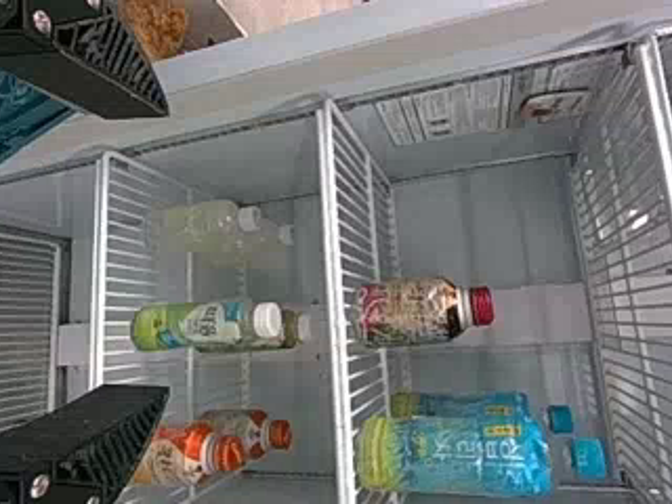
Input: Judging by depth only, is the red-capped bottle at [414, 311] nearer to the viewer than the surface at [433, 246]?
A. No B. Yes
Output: B. Yes
